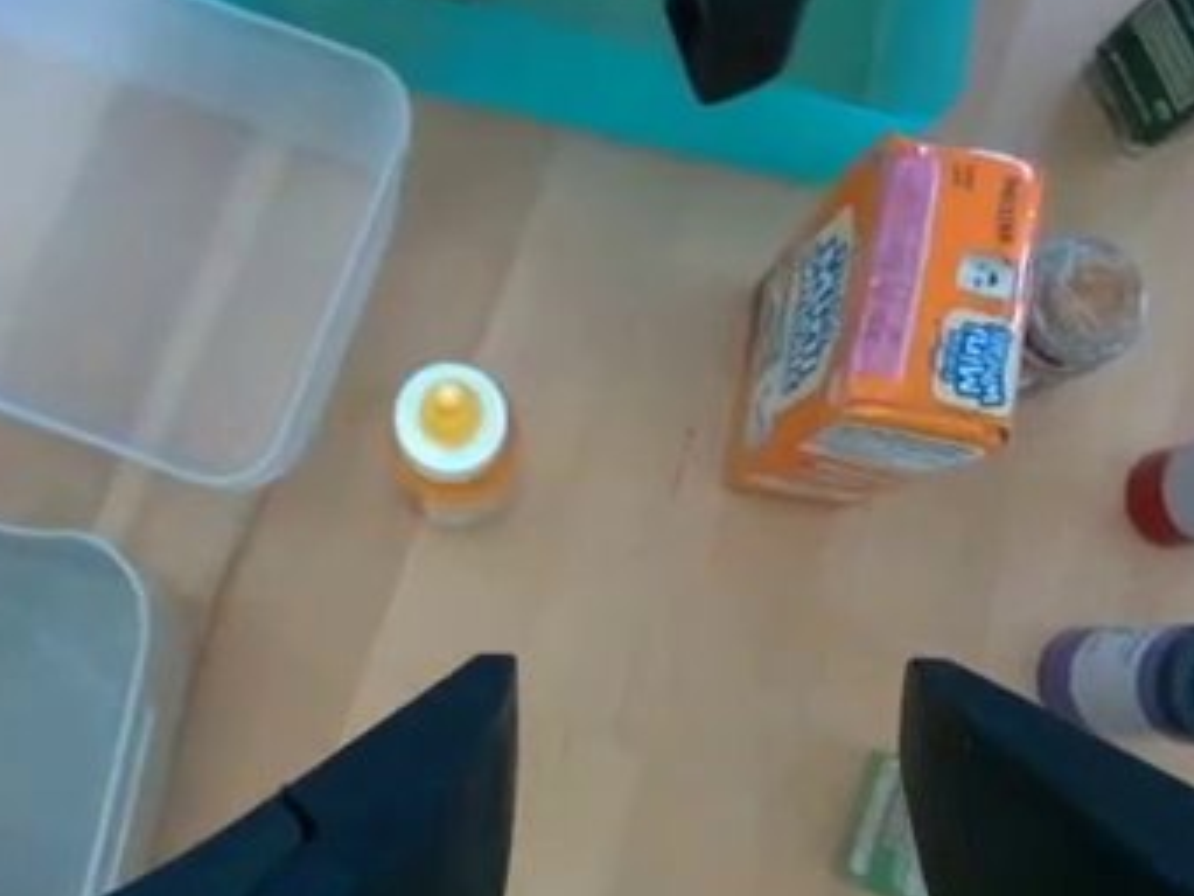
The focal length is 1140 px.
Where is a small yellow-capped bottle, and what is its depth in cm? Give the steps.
Pixel: (446, 425)
Edge pixels: (396, 453), (514, 434)
Span in pixels = √((514 − 396)² + (453 − 434)²) = 120 px
Real span ≈ 2.8 cm
Depth = focal length × real span / span in pixels = 1140 × 2.8 / 120 = 26.6 cm
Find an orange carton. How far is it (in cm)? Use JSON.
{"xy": [891, 309], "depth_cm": 25.7}
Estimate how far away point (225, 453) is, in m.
0.358
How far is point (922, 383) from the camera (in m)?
0.256
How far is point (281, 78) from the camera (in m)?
0.339
